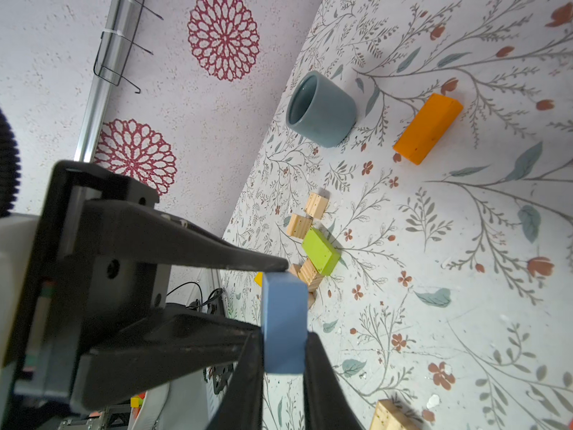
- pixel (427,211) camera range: 216 mm
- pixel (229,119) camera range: 651 mm
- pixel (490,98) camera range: 195 mm
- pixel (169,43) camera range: 538 mm
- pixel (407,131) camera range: 238 mm
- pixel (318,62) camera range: 474 mm
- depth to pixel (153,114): 583 mm
